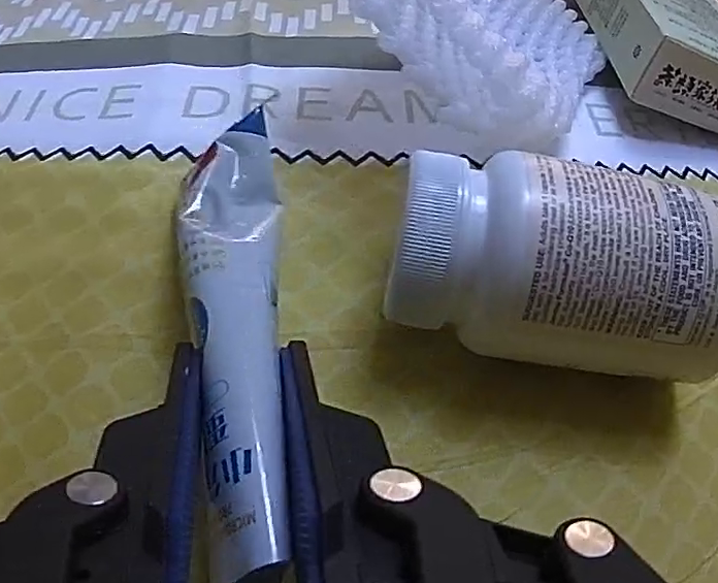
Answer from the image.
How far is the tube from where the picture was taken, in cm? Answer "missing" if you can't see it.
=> 12.4
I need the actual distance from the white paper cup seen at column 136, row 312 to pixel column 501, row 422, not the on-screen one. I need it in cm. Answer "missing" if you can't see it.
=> missing
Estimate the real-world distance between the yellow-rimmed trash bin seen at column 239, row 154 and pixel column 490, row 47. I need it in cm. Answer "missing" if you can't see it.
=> missing
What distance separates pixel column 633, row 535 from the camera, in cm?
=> 12.7
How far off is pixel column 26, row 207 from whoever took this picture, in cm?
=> 16.4
